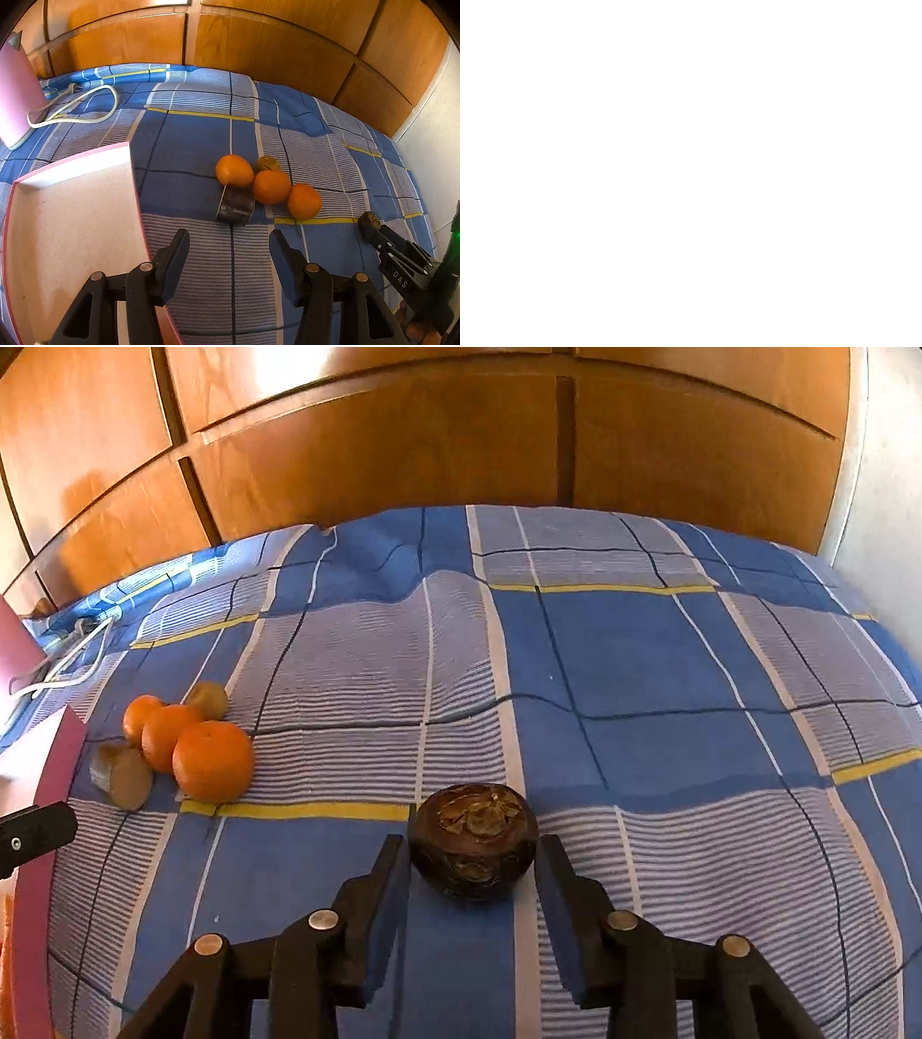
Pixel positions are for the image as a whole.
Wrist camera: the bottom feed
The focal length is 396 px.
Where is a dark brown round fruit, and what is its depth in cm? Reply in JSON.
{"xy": [473, 840], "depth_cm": 11.4}
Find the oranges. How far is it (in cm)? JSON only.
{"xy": [214, 770], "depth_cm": 14.4}
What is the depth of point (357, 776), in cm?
16.5
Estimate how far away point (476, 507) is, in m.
0.306
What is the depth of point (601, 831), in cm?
13.3
